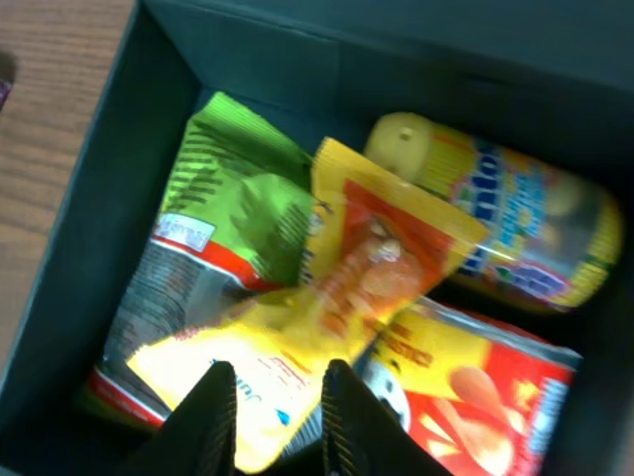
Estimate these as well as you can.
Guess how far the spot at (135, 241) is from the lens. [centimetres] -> About 20.0 cm.
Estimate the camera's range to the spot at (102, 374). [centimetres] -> About 18.6 cm.
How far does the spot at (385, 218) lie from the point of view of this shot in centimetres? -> About 15.0 cm.
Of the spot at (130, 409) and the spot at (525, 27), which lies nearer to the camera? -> The spot at (525, 27).
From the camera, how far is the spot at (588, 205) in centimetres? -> About 15.8 cm.
